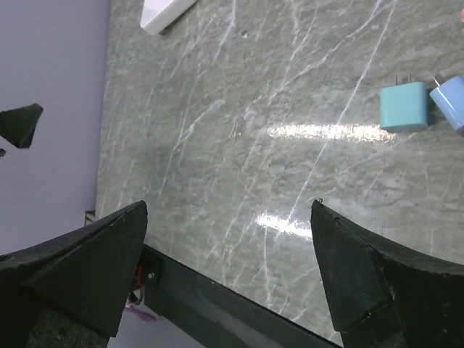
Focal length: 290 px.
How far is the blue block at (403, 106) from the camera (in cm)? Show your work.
Physical size ≈ 4.8 cm
Endpoints: (403, 84), (404, 131)
Size in the image = √((404 - 403)² + (131 - 84)²) = 47 px
Distance = focal length · physical size / size in the image = 290 · 4.8 / 47 = 29.6 cm
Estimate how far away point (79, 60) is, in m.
0.78
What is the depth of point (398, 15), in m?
0.32
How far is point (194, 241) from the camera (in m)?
0.53
